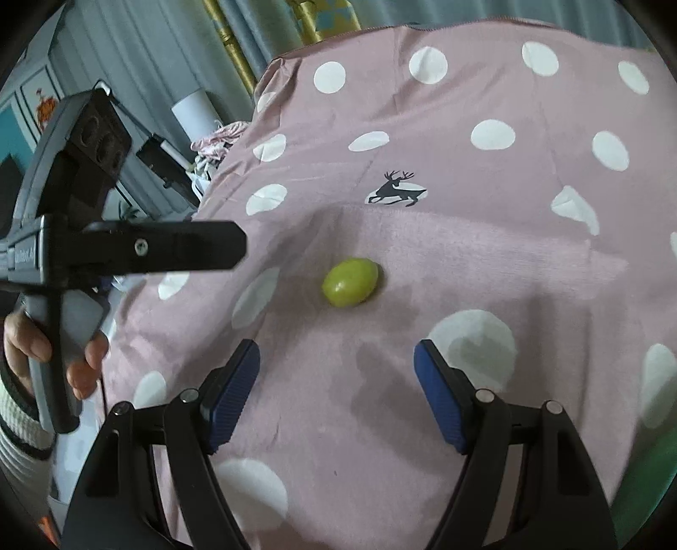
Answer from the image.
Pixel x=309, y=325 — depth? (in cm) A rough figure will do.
Somewhere near 21 centimeters.

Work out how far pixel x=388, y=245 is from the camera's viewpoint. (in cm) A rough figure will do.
It's roughly 22 centimeters from the lens.

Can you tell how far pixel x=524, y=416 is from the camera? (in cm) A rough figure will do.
That's 6 centimeters.

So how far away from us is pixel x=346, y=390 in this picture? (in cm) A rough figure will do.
Close to 17 centimeters.

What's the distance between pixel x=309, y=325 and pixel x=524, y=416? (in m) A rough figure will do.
My estimate is 0.18 meters.

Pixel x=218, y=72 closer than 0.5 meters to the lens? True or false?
false

